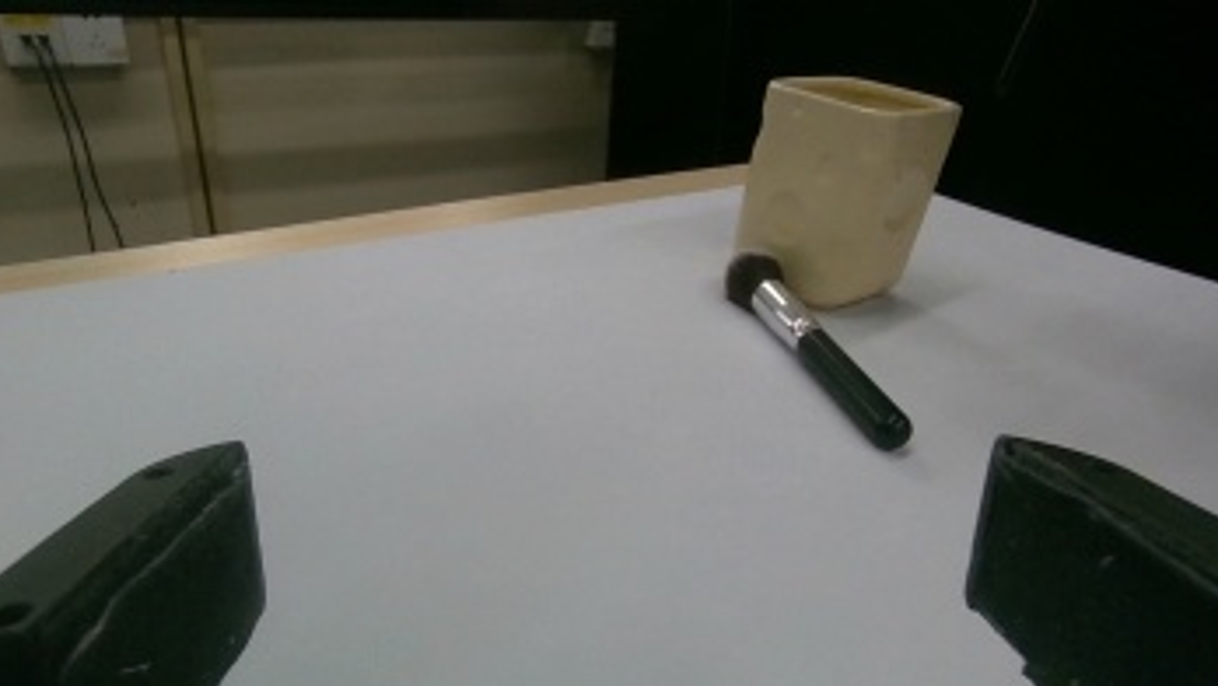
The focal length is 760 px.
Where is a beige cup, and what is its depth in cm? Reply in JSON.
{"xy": [855, 131], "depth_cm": 37.4}
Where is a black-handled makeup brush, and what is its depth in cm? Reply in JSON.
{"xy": [757, 292], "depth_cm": 41.0}
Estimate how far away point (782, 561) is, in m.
0.259
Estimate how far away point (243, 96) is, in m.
1.392
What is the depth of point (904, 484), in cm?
30.1
